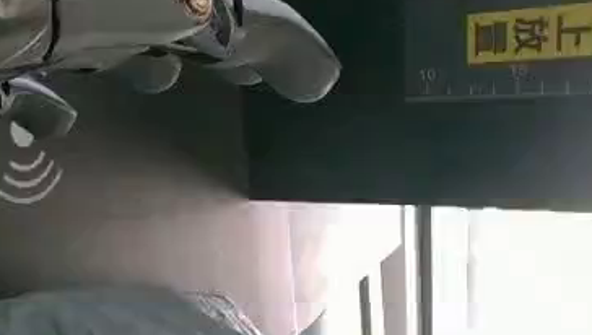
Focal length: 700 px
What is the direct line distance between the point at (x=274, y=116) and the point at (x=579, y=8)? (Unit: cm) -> 14.9 cm
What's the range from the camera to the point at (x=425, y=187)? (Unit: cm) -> 35.9 cm
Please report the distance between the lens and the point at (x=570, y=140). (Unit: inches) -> 13.0 in
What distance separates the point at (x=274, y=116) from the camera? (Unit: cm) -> 38.8 cm
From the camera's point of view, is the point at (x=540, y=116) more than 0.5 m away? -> No
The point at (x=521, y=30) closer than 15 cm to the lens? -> No
